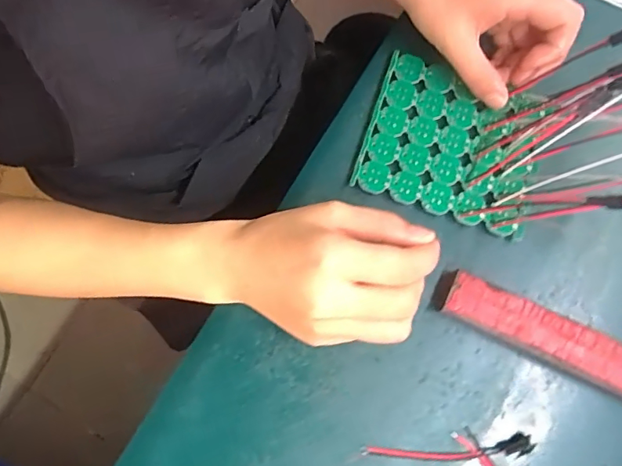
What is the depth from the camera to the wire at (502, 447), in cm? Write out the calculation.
Edge pixels: (363, 454), (530, 438)
True size across the view ~ 10.2 cm
Apparent size = sqrt((530 - 363)**2 + (454 - 438)**2) = 168 px
Focal length ~ 490 px
Depth = focal length * true size / apparent size = 490 * 10.2 / 168 = 29.8 cm
